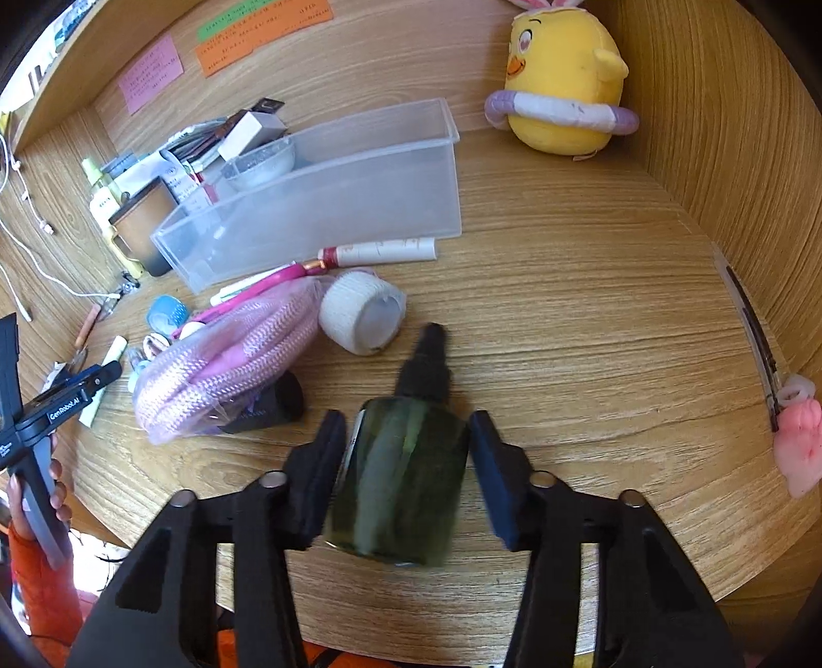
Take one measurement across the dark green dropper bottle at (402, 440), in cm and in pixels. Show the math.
Physical span ~ 3.8 cm
Edges: (353, 430), (467, 455)
Span in the image = sqrt((467 - 353)**2 + (455 - 430)**2) = 117 px
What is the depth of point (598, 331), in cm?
14.0
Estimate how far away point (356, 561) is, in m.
0.102
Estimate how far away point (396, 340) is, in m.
0.166
